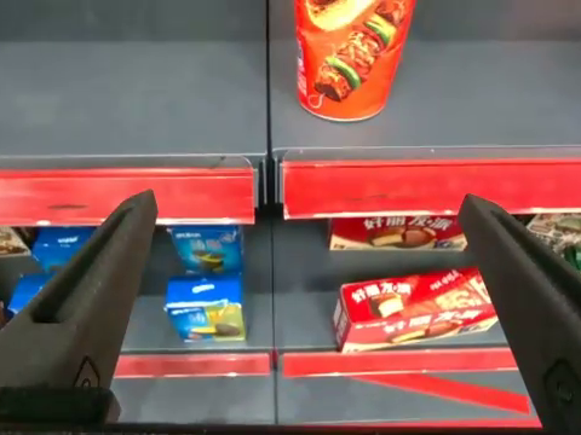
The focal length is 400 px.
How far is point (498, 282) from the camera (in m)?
0.104
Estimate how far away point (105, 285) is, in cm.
8.6
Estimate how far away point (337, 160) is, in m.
0.291
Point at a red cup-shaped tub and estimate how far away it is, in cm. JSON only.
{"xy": [351, 54], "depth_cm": 27.1}
